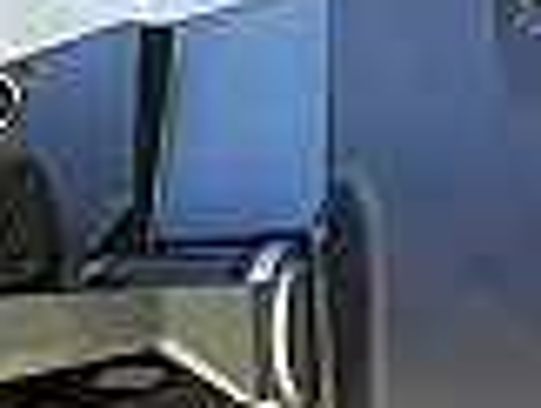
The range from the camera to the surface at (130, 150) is 54.8 centimetres.
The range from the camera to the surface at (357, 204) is 42.0 centimetres.
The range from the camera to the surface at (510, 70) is 39.3 centimetres.
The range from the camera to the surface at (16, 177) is 36.3 centimetres.
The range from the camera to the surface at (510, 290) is 37.7 centimetres.
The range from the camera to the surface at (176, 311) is 30.5 centimetres.
